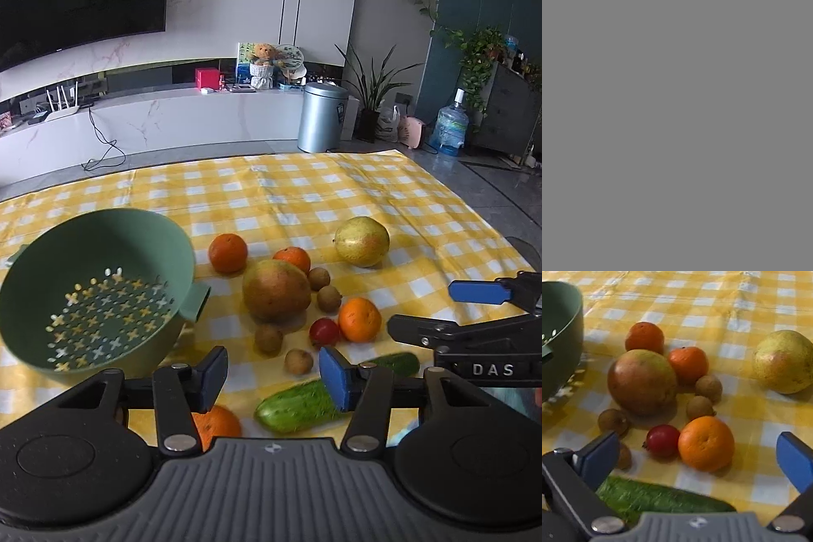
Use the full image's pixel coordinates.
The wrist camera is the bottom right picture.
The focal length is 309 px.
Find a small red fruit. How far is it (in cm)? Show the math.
Pixel: (662, 441)
Edge pixels: (659, 460), (663, 424)
Size in the image = sqrt((663 - 659)^2 + (460 - 424)^2) = 36 px
True size: about 3.2 cm
Depth = focal length * true size / size in the image = 309 * 3.2 / 36 = 27.5 cm
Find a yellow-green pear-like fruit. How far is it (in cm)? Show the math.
Pixel: (787, 360)
Edge pixels: (775, 391), (798, 332)
Size in the image = sqrt((798 - 775)^2 + (391 - 332)^2) = 63 px
True size: about 6.2 cm
Depth = focal length * true size / size in the image = 309 * 6.2 / 63 = 30.4 cm
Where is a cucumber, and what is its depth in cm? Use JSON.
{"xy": [658, 499], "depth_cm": 19.5}
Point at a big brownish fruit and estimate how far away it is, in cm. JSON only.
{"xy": [642, 381], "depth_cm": 27.0}
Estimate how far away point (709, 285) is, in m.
0.51
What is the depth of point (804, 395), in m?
0.31
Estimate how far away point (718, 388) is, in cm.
30.3
